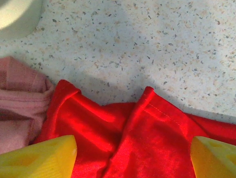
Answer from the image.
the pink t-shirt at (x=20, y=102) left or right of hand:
left
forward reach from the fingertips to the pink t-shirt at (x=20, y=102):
37 mm
